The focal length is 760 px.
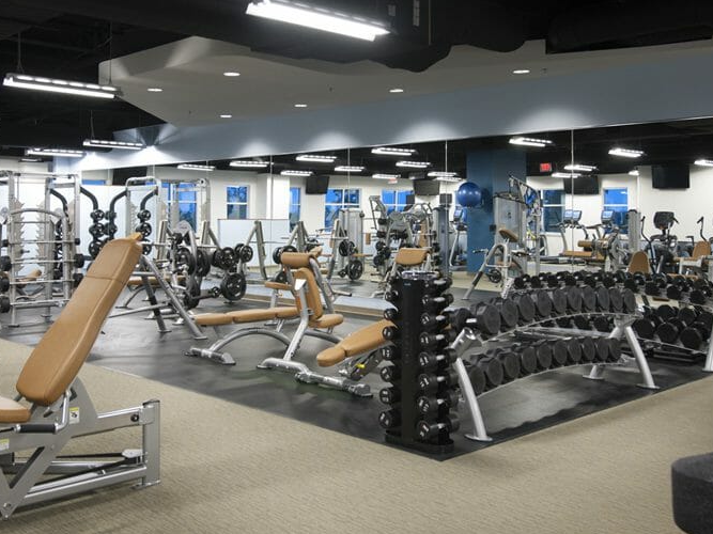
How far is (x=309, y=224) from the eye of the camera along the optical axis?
409 inches

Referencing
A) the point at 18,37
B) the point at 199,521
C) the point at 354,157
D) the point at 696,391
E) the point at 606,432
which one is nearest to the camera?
the point at 199,521

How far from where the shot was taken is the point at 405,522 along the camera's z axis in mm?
2994

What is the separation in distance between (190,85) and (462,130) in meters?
3.17

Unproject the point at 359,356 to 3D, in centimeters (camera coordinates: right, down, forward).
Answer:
(1, 59, 507)

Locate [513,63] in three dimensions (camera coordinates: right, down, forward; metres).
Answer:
(1.53, -2.00, 7.58)

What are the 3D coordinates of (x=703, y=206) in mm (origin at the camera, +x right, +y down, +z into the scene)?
(3029, -539, 6996)

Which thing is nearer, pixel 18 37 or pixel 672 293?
pixel 672 293

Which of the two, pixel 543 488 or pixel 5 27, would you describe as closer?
pixel 543 488

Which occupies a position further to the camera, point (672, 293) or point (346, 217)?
point (346, 217)

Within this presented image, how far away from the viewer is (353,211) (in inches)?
392

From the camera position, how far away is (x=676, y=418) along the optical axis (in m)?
4.67

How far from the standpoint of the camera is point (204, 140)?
11.8 m

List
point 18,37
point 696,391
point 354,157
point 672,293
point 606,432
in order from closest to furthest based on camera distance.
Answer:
1. point 606,432
2. point 696,391
3. point 672,293
4. point 18,37
5. point 354,157

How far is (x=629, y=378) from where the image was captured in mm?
5726

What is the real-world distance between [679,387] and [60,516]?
4.25 m

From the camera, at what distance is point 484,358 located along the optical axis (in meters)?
4.48

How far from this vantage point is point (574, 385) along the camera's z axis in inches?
216

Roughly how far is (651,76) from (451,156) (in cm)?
233

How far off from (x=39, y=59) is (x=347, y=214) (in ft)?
15.8

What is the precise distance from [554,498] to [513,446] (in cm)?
71

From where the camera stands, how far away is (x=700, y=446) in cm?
404

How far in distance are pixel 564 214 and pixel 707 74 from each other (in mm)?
1859
